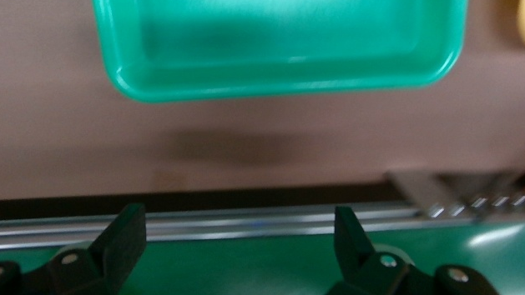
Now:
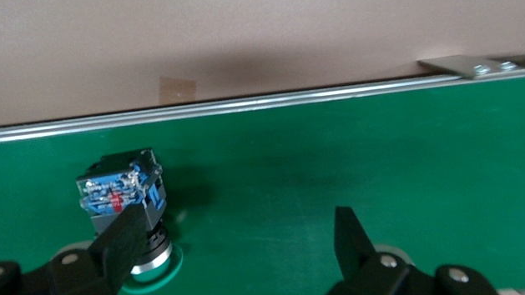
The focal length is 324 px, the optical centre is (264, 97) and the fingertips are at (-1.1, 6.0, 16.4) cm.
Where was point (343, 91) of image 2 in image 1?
[321, 218]
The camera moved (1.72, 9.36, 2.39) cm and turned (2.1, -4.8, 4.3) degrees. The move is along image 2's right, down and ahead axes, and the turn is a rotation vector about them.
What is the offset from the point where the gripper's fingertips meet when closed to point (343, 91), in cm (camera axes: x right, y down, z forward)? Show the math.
Same point in image 1: (321, 218)
Lens distortion: small
Without the rotation = (321, 218) rotated by (-2.1, 4.8, -4.3) degrees = (360, 228)
Parallax in y = 228 - 91 = 137 px
Pixels from centre = 228 - 97 = 131 px
Depth = (focal length · move down - pixels from centre · move ahead) / parallax = (324 · 9.36 - 131 · 2.39) / 137 = (3032.64 - 313.09) / 137 = 2719.55 / 137 = 19.9 cm
Right of the camera = (x - centre x) · depth / focal length = (343 - 264) · 19.9 / 324 = 4.9 cm
Down from the camera = (y - centre y) · depth / focal length = (91 - 97) · 19.9 / 324 = -0.4 cm
Offset = (right, down, depth) - fingertips = (4.9, -0.4, 19.9) - (-1.1, 6.0, 16.4) = (6.0, -6.4, 3.5) cm
Between the fingers? no
